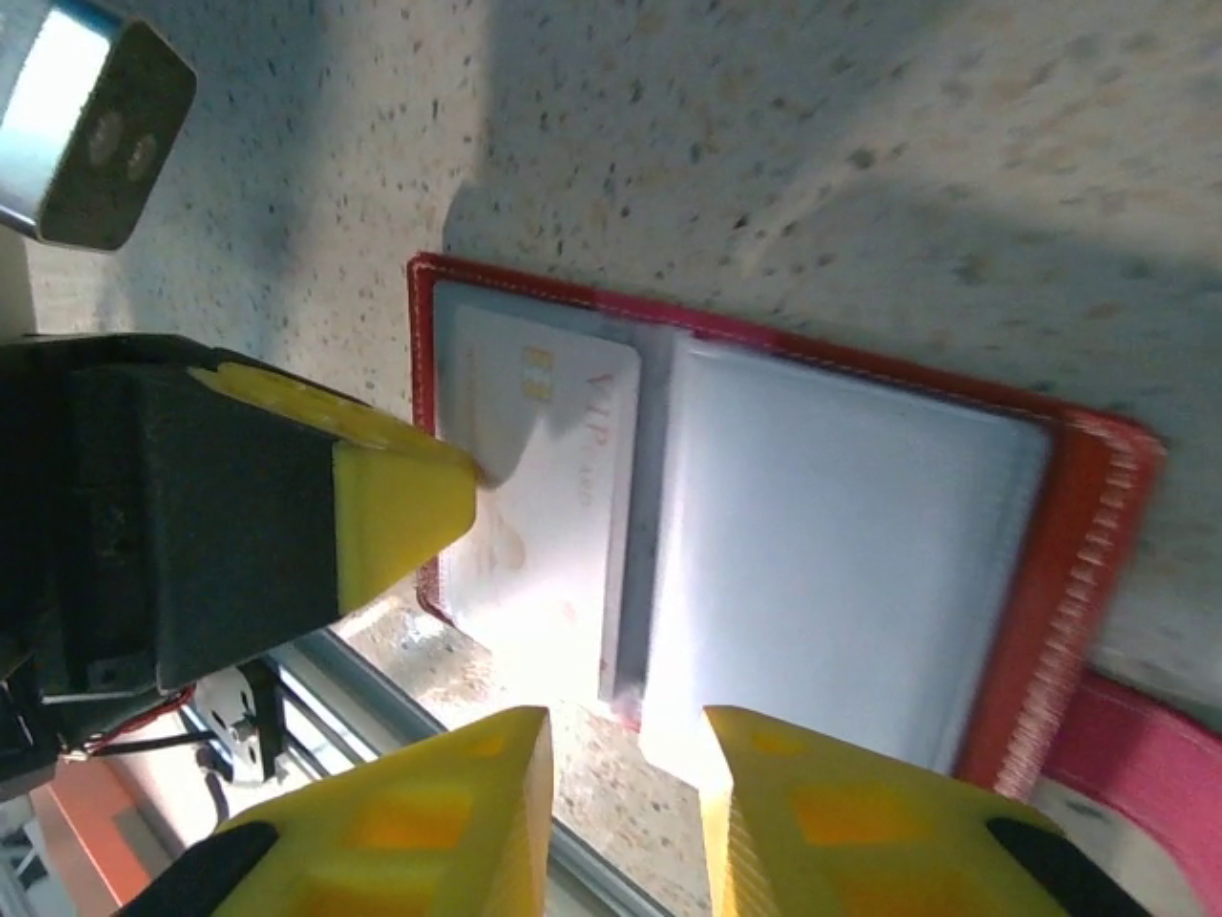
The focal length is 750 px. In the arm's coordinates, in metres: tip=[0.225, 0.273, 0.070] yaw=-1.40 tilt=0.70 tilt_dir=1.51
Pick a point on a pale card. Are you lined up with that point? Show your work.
Pale card: pixel (556, 476)
Where the gripper would land if it went straight down: (814, 590)
Offset right in the image: about -0.062 m
Offset up in the image: about 0.009 m
Image right, in the arm's axes = (cos(yaw), sin(yaw)) = (cos(-1.40), sin(-1.40)) = (0.170, -0.985)
Image up, in the arm's axes = (-sin(yaw), cos(yaw)) = (0.985, 0.170)
Move = offset right * image right + offset up * image up = -0.062 * (0.170, -0.985) + 0.009 * (0.985, 0.170) = (-0.002, 0.063) m
New position = tip + move = (0.225, 0.273) + (-0.002, 0.063) = (0.223, 0.336) m
Distance to move = sqrt((-0.002)^2 + 0.063^2) = 0.063 m
Lined up (within 0.02 m)? 0.063 >= 0.02, so no
